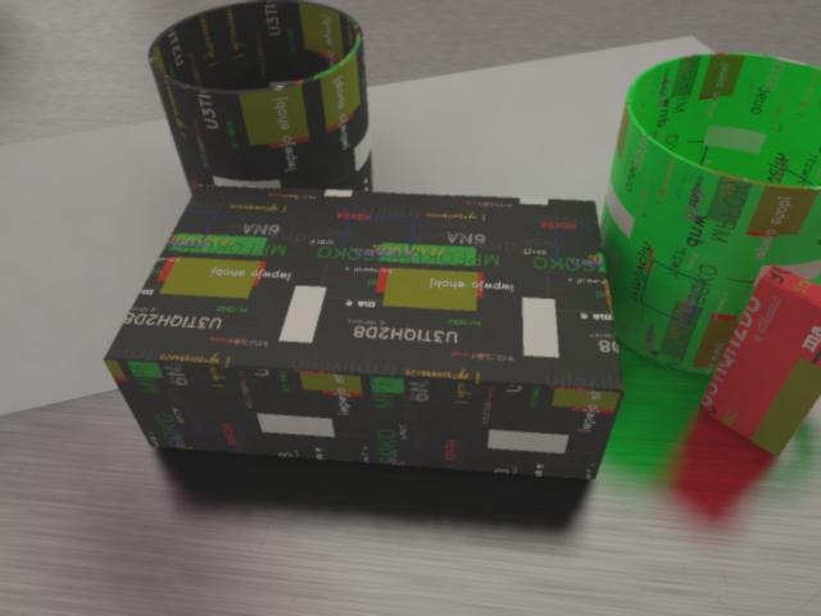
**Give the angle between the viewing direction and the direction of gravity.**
44 degrees

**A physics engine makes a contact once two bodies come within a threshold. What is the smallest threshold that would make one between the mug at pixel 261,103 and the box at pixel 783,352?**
18.3 centimetres

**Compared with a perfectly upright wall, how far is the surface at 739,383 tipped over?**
0 degrees

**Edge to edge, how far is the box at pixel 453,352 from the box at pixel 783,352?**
4.3 centimetres

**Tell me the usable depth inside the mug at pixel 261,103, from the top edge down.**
7.8 centimetres

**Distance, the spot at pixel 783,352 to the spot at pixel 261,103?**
21.6 centimetres

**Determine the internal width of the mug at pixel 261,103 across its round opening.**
9.1 centimetres

